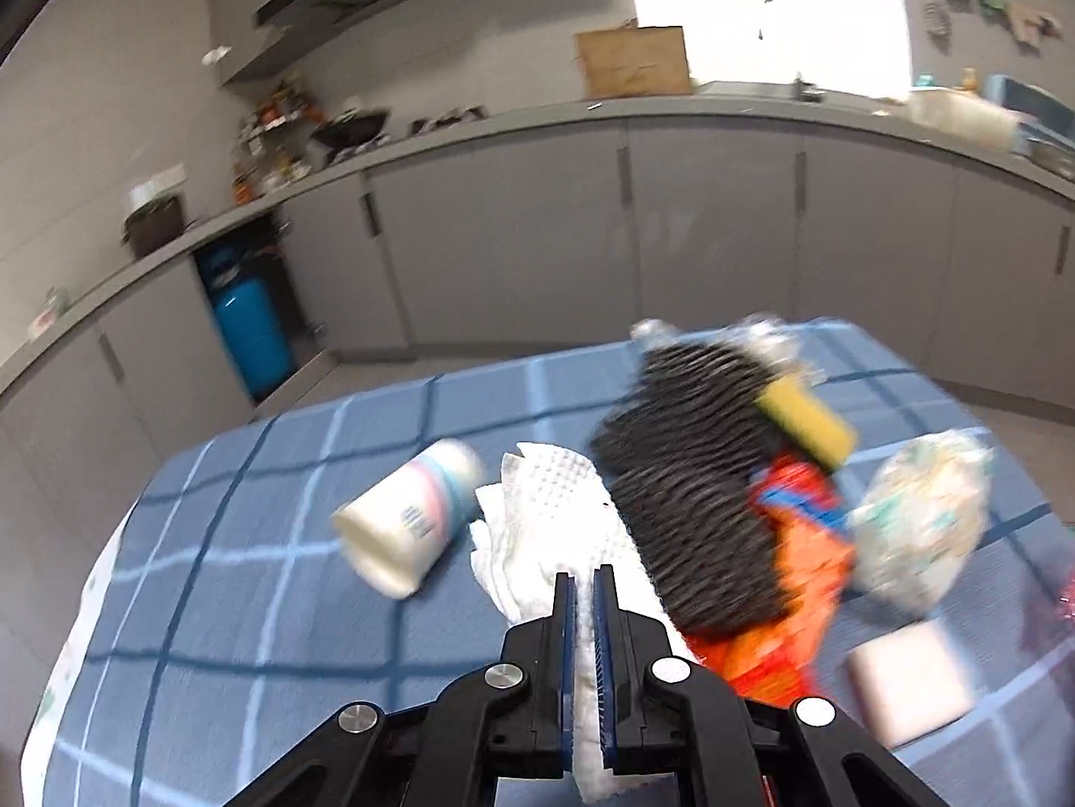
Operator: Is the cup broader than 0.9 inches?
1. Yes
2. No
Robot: 1
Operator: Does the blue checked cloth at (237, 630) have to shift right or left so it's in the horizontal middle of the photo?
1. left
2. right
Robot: 2
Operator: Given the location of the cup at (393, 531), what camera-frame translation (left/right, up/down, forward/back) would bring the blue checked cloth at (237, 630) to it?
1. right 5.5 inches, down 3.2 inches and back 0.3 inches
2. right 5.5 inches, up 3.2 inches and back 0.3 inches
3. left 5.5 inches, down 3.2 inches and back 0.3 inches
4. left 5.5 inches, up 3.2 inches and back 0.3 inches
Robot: 2
